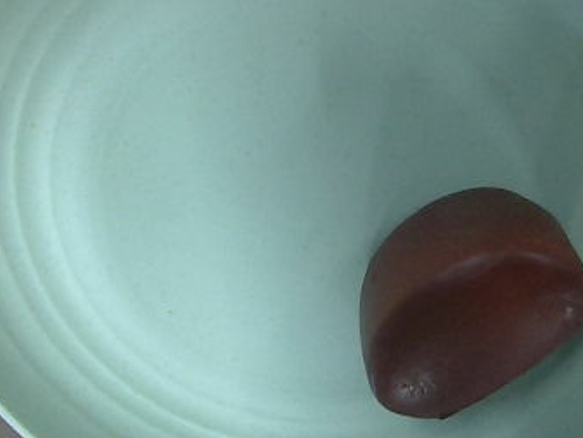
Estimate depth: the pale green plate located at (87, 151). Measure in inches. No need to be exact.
9 inches.
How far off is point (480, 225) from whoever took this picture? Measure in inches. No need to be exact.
8 inches.
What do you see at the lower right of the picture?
A reddish-brown, bun-like object.
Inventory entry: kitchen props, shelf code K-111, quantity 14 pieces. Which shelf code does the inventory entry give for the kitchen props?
K-111
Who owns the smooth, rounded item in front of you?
Can't tell from the photo.
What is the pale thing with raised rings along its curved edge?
It is a plate.
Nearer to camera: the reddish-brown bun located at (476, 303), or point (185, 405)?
The reddish-brown bun located at (476, 303).
